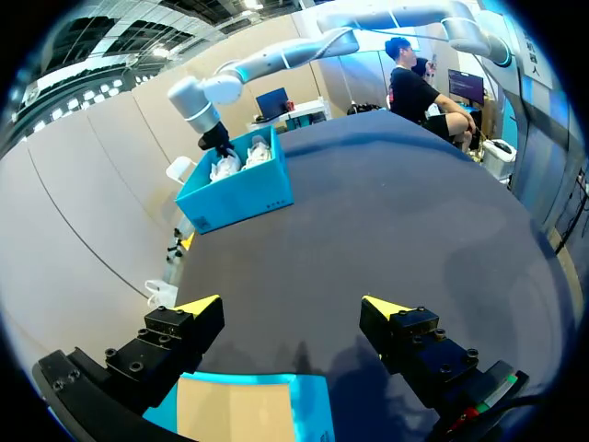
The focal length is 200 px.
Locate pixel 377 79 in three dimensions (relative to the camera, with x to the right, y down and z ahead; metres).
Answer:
(0.959, -1.645, 1.576)

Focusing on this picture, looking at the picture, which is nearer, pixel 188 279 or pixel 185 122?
pixel 188 279

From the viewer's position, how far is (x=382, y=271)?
31.1 centimetres

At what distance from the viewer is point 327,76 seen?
5.722ft

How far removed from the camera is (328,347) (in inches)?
9.88

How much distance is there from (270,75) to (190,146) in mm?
1374

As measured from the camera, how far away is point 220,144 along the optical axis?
60.4 centimetres

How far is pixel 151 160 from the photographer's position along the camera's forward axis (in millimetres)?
1741

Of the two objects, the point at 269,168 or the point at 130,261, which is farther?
the point at 130,261

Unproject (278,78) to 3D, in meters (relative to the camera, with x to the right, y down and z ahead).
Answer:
(-0.168, -1.736, 1.818)

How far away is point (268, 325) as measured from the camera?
12.02 inches

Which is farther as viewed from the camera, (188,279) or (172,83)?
(172,83)

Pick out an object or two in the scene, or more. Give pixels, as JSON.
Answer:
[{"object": "bare cardboard floor", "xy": [244, 410]}]

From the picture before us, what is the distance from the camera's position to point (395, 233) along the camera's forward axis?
13.96 inches

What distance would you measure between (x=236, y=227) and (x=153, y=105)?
2.40 m

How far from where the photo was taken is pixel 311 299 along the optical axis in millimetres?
318

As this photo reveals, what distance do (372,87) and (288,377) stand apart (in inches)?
96.93

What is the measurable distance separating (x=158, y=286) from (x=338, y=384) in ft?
4.98
